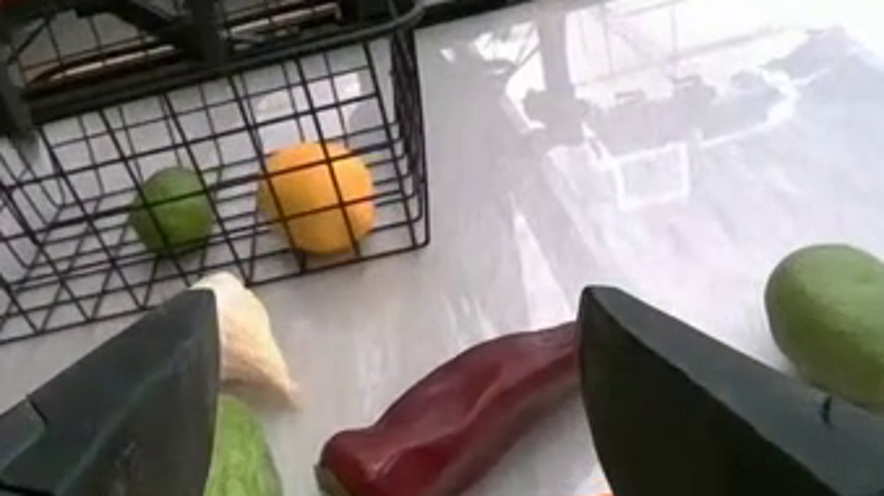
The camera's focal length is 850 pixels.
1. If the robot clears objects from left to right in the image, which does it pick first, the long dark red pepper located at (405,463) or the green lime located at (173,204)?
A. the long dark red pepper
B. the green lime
B.
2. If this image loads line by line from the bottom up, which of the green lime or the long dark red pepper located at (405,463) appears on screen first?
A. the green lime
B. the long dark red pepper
B.
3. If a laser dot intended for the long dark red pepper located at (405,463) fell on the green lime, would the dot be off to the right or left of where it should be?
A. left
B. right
A.
